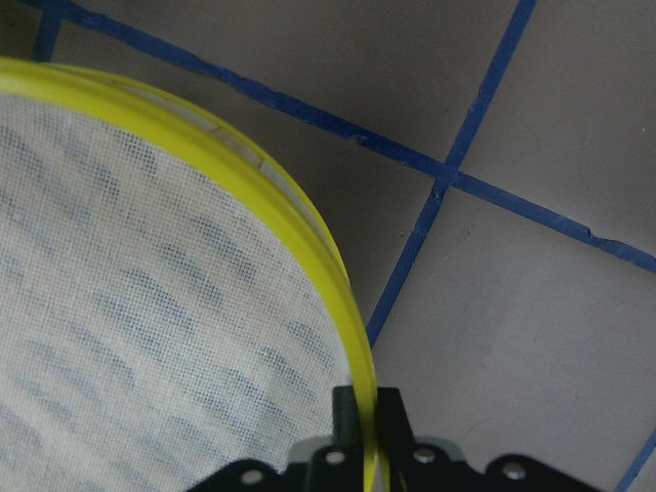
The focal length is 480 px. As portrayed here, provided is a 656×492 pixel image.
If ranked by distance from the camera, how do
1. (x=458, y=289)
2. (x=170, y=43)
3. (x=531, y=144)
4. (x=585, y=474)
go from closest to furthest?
(x=170, y=43) → (x=531, y=144) → (x=458, y=289) → (x=585, y=474)

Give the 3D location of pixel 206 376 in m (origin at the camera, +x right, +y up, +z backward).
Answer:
(-0.044, -0.046, -0.168)

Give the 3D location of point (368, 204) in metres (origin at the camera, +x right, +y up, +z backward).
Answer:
(0.023, 0.025, -0.289)

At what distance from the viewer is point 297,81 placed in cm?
26.7

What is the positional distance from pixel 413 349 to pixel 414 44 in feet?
0.62

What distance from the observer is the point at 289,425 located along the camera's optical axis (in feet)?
0.57

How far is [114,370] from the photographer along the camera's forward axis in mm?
166

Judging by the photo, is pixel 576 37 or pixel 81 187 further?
pixel 576 37

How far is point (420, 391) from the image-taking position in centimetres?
32.7

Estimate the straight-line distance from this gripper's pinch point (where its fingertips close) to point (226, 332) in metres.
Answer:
0.06

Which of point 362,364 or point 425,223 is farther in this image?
point 425,223

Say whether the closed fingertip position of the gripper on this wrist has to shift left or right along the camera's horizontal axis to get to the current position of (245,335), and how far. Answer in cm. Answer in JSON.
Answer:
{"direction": "left", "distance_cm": 4.1}

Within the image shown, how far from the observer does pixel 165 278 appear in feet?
0.52

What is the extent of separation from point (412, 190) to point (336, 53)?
0.09 m

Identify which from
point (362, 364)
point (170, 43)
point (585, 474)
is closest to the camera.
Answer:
point (362, 364)

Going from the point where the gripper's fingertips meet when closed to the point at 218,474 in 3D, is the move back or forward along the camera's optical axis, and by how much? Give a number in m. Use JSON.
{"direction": "back", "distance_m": 0.053}

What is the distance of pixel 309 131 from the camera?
0.28m

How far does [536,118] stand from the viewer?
0.28m

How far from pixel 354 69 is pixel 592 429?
0.30m

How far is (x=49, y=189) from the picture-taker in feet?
0.48

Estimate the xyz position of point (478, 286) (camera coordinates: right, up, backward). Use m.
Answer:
(0.096, -0.026, -0.309)

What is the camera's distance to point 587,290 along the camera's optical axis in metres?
0.31

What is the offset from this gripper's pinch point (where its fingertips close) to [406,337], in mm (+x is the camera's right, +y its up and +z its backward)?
(39, -3, -155)

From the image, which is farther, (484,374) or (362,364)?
(484,374)

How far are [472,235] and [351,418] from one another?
0.19m

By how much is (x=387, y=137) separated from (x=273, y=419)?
0.17 metres

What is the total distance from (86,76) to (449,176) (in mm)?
215
